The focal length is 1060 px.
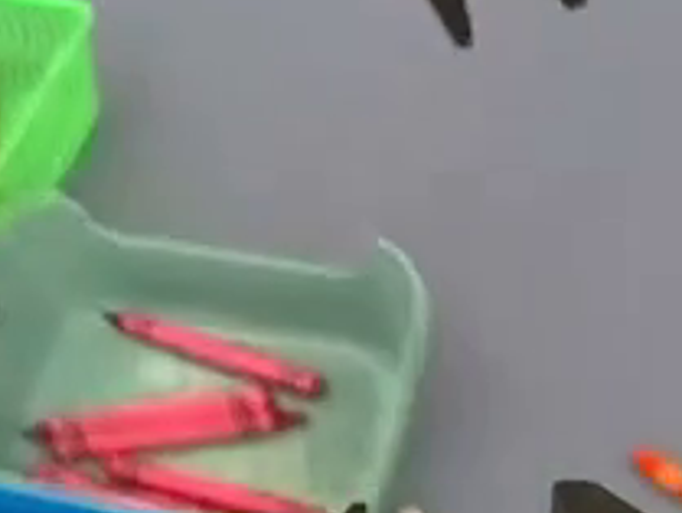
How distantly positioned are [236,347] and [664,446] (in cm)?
15.2

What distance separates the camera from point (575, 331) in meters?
0.378

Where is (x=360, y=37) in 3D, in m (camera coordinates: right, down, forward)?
(0.008, -0.094, 0.468)

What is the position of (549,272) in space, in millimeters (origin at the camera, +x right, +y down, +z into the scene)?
(77, 7, 393)

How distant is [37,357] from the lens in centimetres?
38.7

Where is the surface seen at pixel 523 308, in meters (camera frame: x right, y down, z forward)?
(0.066, 0.020, 0.385)

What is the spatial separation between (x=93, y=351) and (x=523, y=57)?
214 mm

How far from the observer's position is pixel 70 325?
397 millimetres

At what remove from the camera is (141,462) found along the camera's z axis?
364mm

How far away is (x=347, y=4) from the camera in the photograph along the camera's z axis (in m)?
0.478

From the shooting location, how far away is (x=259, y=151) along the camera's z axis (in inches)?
17.34

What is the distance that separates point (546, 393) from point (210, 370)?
0.120m

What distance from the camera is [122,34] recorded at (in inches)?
19.20

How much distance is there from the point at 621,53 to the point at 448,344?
0.501 ft

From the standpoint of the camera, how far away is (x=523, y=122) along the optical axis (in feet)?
1.417

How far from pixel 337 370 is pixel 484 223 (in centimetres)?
8.4

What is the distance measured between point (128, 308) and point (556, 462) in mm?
167

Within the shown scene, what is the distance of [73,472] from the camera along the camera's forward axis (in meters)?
0.361
